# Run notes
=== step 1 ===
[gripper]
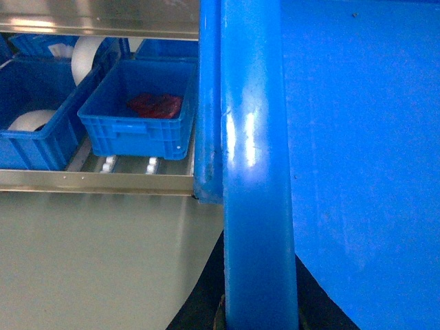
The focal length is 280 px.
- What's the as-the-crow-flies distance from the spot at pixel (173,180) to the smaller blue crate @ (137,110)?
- Just about 0.397 meters.
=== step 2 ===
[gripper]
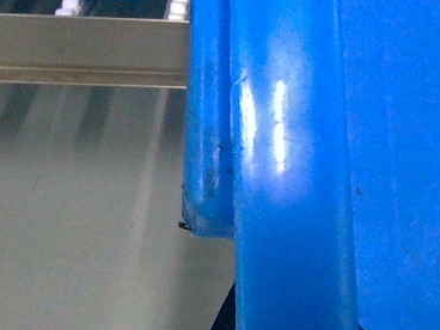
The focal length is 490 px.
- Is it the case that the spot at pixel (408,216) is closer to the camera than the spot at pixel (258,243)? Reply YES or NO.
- NO
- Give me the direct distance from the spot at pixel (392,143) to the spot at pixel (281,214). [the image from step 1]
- 0.219 meters or so.
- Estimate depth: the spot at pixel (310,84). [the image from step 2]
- I'd estimate 0.069 meters.
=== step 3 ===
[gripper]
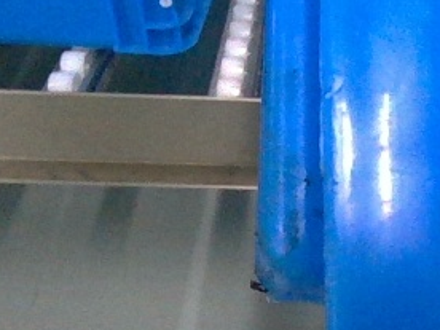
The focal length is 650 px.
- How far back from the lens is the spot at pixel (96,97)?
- Roughly 0.554 meters.
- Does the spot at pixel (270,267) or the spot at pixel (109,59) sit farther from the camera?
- The spot at pixel (109,59) is the more distant one.
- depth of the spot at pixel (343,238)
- Looks like 0.064 meters.
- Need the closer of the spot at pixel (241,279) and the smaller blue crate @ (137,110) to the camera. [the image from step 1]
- The spot at pixel (241,279) is nearer.
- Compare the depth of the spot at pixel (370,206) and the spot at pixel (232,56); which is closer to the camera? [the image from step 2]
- The spot at pixel (232,56) is closest.
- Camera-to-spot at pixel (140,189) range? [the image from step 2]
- The camera is 0.928 meters from the spot at pixel (140,189).
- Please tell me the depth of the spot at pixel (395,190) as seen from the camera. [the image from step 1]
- I'd estimate 0.229 meters.
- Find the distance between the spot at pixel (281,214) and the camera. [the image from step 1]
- 0.065 meters or so.
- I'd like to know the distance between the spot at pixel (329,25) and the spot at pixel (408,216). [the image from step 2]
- It's about 0.166 meters.
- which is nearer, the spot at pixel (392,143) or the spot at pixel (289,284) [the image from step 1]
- The spot at pixel (289,284) sits closer.
